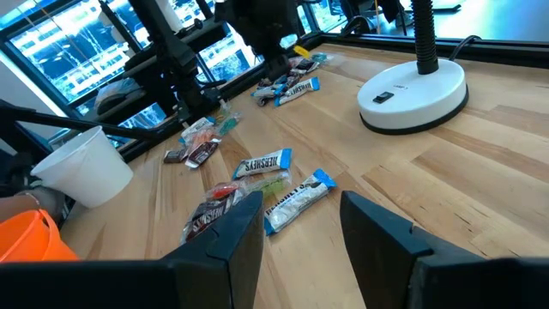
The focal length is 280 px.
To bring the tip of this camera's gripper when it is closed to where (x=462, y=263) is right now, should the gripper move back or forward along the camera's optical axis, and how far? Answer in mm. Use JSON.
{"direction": "back", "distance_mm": 60}

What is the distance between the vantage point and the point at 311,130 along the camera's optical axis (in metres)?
0.422

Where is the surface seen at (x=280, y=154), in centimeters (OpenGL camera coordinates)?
(0.3, 0.1, -38.1)

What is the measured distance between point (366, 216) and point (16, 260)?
0.334 metres

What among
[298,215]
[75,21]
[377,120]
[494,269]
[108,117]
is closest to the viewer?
[494,269]

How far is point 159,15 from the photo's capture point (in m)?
0.593

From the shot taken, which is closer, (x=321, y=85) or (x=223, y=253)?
(x=223, y=253)

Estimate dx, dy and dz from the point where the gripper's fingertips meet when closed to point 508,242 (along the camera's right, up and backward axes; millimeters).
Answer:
(148, -42, -81)

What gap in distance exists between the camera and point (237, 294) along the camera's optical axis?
0.214 feet

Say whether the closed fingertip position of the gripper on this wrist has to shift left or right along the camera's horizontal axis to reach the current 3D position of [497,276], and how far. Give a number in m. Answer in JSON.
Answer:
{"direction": "right", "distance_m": 0.021}

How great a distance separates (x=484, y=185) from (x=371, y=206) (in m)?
0.200

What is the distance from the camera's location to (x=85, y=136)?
0.564m

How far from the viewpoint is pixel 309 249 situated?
0.257 metres

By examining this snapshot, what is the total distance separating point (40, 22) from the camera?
2912 millimetres

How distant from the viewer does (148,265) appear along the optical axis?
0.035m

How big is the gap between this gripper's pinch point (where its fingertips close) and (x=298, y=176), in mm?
240

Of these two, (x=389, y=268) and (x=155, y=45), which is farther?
(x=155, y=45)

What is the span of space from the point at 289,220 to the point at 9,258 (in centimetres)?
26.3

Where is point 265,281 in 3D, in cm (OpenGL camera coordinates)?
(-1.2, -11.4, -25.1)

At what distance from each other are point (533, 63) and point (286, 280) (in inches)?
14.10

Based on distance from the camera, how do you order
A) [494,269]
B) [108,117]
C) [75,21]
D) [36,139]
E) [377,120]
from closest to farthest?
[494,269]
[377,120]
[36,139]
[108,117]
[75,21]

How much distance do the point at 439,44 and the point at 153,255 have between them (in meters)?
0.500

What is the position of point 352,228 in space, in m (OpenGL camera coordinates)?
(0.024, -0.024, -0.091)

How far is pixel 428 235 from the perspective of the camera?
0.227 feet

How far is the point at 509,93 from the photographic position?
29.8cm

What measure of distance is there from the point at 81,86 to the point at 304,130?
3764 millimetres

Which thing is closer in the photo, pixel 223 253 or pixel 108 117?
pixel 223 253
